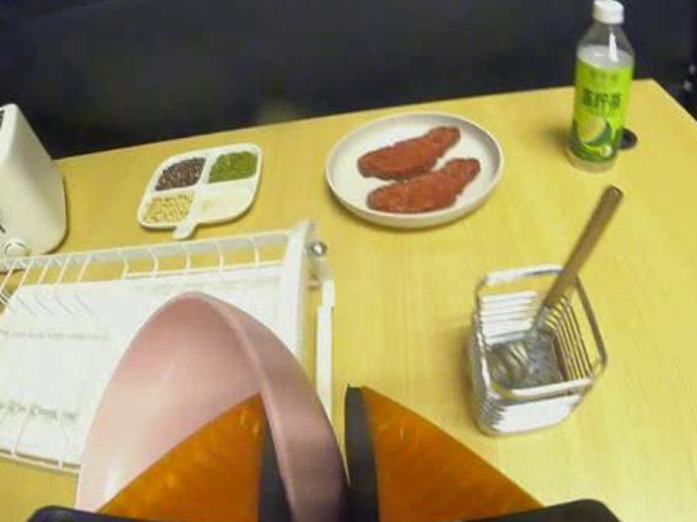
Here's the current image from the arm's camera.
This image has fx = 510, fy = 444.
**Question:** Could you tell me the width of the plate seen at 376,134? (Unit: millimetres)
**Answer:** About 199 mm

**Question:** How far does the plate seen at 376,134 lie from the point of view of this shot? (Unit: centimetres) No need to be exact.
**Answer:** About 62 cm

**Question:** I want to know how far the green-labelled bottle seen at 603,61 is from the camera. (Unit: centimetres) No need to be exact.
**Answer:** About 43 cm

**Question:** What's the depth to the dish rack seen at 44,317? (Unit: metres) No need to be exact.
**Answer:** About 0.49 m

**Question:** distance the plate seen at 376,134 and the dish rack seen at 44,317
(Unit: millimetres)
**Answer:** About 468 mm

